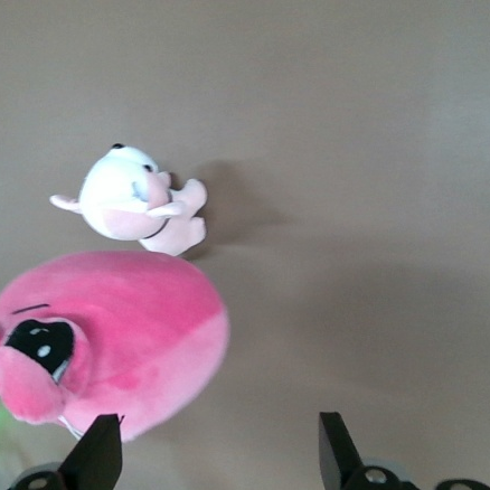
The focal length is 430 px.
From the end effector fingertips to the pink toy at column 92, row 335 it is 0.10 m.
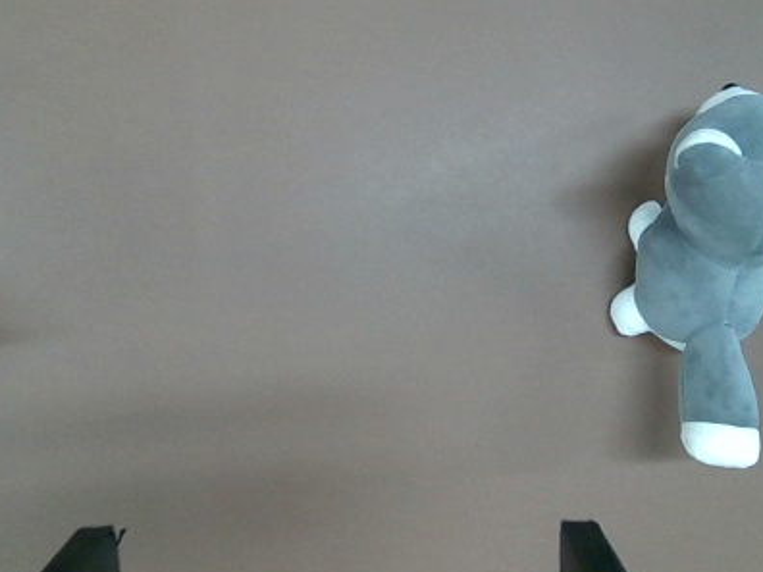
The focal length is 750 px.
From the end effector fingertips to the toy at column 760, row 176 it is 0.42 m.
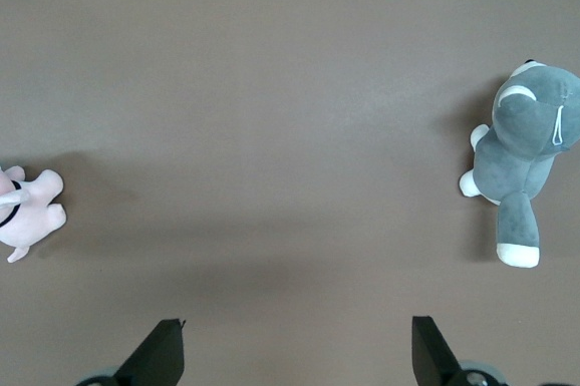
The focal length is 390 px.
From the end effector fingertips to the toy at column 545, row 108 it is 0.42 m.
